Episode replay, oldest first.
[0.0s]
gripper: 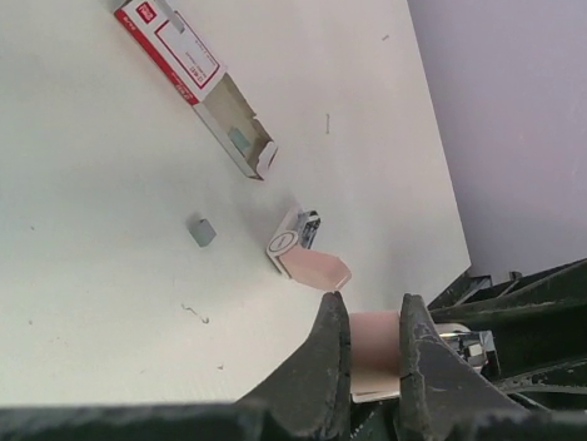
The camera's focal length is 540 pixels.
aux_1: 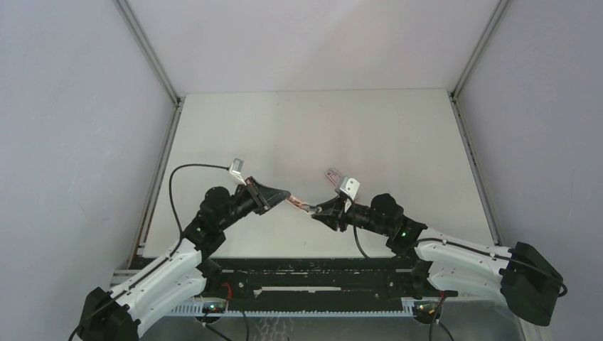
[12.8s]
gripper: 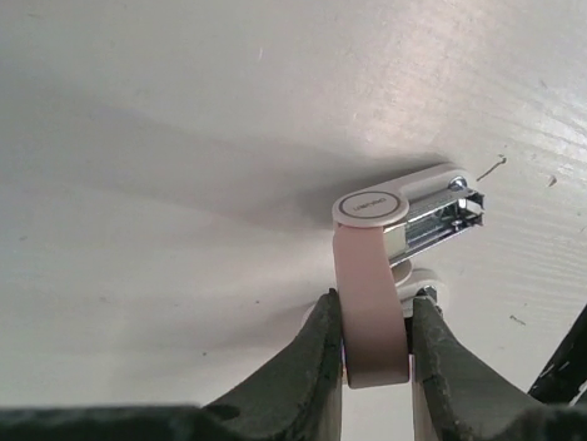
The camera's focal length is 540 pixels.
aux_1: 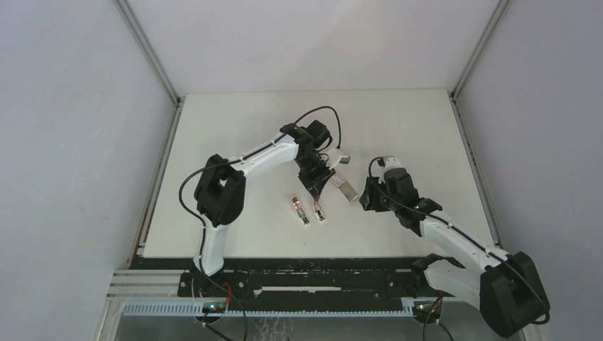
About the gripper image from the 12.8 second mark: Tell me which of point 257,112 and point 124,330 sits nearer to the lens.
point 257,112
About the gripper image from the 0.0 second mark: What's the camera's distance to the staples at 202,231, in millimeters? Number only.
352
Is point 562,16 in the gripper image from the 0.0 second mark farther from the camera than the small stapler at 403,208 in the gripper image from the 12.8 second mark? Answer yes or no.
Yes
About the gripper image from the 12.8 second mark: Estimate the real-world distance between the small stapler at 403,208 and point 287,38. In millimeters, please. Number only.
64
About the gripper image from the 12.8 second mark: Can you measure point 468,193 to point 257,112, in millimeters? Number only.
79
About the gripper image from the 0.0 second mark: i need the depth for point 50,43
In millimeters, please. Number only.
302
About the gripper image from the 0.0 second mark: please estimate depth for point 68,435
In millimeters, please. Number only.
36
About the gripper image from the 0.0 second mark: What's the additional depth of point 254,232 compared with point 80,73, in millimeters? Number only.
84
